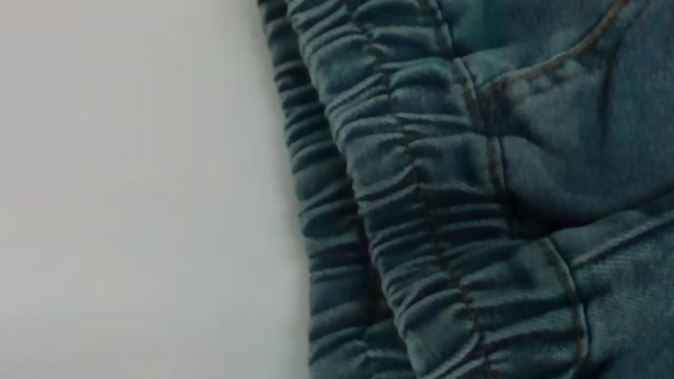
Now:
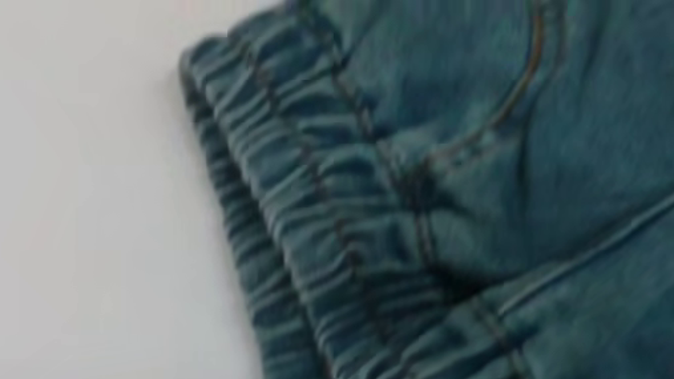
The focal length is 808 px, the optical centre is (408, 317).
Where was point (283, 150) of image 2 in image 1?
[356, 57]
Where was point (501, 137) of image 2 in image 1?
[585, 68]
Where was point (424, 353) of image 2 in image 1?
[484, 278]
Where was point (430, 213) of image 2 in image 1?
[503, 137]
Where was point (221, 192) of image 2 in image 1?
[285, 95]
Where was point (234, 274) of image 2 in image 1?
[291, 182]
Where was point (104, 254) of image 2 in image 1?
[158, 148]
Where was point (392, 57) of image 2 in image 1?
out of view
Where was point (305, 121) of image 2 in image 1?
[381, 29]
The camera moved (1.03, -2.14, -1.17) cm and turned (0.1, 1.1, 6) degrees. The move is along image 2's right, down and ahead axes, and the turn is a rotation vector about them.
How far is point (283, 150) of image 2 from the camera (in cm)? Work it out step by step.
In image 1: (356, 57)
Lens distortion: small
Corrected for the turn = (356, 57) rotated by (-0.1, -1.1, -6) degrees = (314, 66)
Shift in y = 66 − 150 = -84 px
Pixels from centre = 66 − 317 = -251 px
Depth = (focal length × move down − pixels from centre × move ahead) / shift = (808 × (-2.14) − (-251) × (-1.17)) / (-84) = (-1729.12 − 293.67) / (-84) = -2022.79 / (-84) = 24.1 cm
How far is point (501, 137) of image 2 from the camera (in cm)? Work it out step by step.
In image 1: (585, 68)
Lens distortion: small
Corrected for the turn = (585, 68) rotated by (-0.1, -1.1, -6) degrees = (542, 54)
Shift in y = 54 − 137 = -83 px
Pixels from centre = 54 − 317 = -263 px
Depth = (focal length × move down − pixels from centre × move ahead) / shift = (808 × (-2.14) − (-263) × (-1.17)) / (-83) = (-1729.12 − 307.71) / (-83) = -2036.83 / (-83) = 24.5 cm
